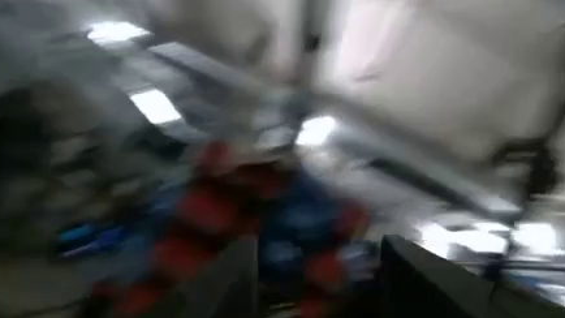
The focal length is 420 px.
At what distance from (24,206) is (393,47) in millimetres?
3003

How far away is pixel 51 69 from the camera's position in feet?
10.944

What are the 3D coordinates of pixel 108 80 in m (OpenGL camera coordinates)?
(-1.407, 0.634, -3.455)

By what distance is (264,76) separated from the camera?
3362 millimetres

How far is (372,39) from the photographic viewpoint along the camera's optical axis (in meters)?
2.564

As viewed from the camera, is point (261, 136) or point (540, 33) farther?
point (261, 136)

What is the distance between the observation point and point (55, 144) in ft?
11.092

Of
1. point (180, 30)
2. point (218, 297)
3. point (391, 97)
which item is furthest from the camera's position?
point (180, 30)

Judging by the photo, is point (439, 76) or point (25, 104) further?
point (25, 104)

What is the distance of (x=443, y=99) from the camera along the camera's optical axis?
2.730 metres

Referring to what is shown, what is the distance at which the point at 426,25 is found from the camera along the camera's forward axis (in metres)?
2.332

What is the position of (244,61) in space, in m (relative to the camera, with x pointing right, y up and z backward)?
(-0.288, 0.724, -3.225)

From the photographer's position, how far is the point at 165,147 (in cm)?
359.2

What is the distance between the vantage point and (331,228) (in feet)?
7.357

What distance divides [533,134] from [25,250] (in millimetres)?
3790

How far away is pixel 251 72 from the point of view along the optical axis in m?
3.399

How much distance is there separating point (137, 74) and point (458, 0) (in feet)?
8.118

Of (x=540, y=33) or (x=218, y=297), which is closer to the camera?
(x=218, y=297)

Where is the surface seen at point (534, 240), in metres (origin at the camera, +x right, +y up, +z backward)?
(2.001, -0.647, -3.285)

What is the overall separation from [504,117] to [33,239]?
356.5 cm

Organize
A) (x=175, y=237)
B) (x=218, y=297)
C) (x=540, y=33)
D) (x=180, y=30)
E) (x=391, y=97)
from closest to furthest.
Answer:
1. (x=218, y=297)
2. (x=540, y=33)
3. (x=175, y=237)
4. (x=391, y=97)
5. (x=180, y=30)

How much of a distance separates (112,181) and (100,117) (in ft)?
1.734

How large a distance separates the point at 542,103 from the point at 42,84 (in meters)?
3.500
